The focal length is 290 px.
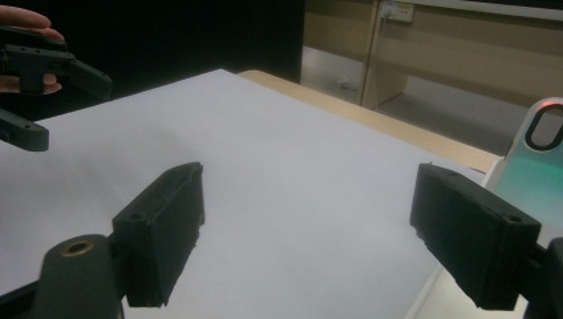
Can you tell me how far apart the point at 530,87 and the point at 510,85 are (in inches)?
2.82

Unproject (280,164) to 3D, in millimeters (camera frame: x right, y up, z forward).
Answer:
(-1, -6, 374)

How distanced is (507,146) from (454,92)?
2.478ft

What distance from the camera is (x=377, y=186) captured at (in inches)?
13.37

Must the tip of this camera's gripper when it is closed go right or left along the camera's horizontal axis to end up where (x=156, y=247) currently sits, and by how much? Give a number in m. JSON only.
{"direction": "left", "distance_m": 0.037}

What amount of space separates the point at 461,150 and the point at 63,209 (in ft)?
1.73

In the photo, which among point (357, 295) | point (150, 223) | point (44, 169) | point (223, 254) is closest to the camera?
point (150, 223)

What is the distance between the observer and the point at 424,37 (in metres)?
1.46

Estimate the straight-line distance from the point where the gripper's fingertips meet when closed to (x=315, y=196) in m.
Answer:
0.22

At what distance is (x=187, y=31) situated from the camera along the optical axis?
52.18 inches

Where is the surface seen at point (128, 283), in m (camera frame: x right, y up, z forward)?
(-0.035, -0.028, 0.066)

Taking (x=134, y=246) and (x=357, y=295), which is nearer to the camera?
(x=134, y=246)

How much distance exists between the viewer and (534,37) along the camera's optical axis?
1191 mm

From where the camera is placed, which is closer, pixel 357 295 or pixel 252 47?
pixel 357 295

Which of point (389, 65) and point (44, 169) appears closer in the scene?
point (44, 169)

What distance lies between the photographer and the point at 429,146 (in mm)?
444

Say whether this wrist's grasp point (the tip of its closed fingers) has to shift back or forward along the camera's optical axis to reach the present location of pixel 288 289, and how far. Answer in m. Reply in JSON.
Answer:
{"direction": "forward", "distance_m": 0.123}

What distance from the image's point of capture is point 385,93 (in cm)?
199.6

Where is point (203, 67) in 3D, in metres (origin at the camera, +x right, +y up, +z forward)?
(-0.396, 0.472, 1.468)

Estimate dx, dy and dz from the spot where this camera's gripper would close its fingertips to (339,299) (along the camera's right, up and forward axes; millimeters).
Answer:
(37, -104, 115)

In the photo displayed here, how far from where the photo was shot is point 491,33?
127.7 cm

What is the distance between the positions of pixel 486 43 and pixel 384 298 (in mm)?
1516

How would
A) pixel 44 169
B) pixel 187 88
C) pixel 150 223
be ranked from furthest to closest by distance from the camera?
pixel 187 88 → pixel 44 169 → pixel 150 223

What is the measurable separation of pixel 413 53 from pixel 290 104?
1317 millimetres

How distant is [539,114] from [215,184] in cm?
30.0

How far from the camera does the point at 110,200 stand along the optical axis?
31.7 centimetres

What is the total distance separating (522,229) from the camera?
0.06 m
